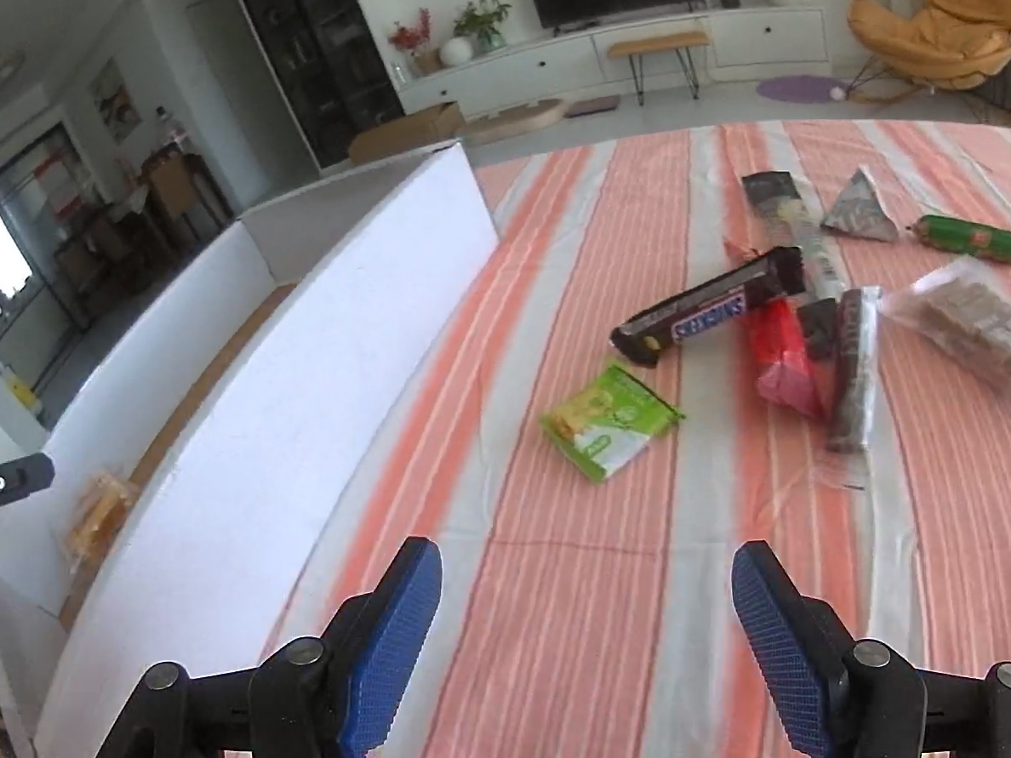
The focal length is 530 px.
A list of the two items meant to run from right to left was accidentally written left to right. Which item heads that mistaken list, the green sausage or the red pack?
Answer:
the red pack
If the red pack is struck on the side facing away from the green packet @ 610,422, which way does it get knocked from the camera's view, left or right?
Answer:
left
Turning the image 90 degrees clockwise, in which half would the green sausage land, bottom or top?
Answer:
bottom
